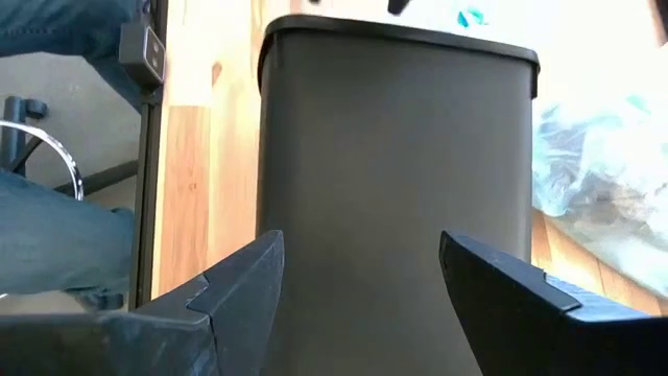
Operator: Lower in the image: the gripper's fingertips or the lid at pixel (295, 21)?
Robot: The gripper's fingertips.
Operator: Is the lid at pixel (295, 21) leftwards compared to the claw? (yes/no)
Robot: Yes.
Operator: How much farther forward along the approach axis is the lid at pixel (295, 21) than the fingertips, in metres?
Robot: 0.15 m.
